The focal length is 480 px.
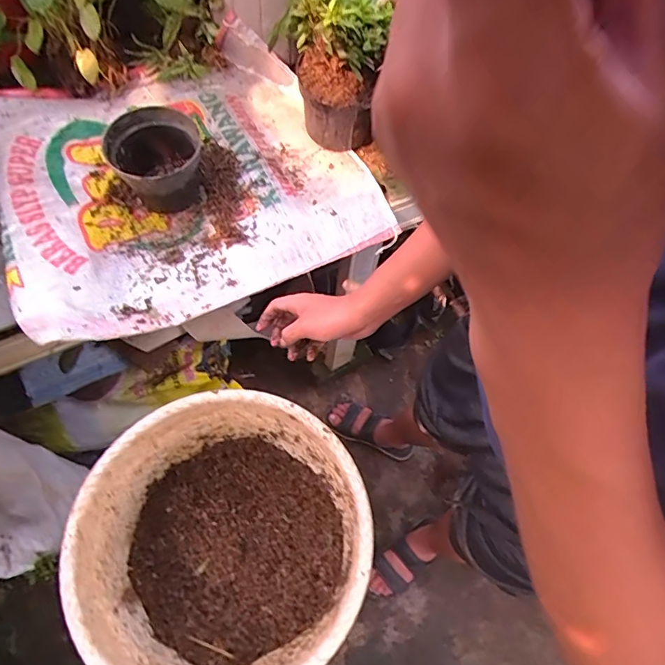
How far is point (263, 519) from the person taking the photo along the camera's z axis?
0.815 metres

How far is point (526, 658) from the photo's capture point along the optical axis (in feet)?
4.166

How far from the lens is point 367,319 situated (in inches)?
22.46

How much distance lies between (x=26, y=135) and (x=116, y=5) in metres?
0.273

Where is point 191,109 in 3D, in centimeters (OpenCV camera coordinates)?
(-26.1, -41.4, 89.1)

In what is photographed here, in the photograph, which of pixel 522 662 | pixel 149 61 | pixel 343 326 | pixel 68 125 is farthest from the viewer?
pixel 522 662

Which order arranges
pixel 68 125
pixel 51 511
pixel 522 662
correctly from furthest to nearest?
pixel 522 662 → pixel 51 511 → pixel 68 125

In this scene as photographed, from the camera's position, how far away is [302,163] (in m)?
0.883

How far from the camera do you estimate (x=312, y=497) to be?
0.829 metres

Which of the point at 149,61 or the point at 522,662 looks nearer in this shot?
the point at 149,61

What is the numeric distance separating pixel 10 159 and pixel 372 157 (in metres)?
0.613

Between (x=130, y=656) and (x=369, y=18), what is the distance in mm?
938

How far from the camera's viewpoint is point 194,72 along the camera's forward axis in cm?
92.7

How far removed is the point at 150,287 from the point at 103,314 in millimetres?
79

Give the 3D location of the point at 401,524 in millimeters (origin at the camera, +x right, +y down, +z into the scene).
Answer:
(201, 555, 1392)

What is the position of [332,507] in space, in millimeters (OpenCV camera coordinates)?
(-1, 295, 810)

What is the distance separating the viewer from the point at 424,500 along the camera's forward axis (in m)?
1.430

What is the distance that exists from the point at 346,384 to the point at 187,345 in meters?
0.530

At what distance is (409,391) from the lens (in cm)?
159.0

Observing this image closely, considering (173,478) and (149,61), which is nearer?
(173,478)

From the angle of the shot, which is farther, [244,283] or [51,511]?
[51,511]

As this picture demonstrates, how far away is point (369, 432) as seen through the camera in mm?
1426

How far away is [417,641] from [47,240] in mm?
1275
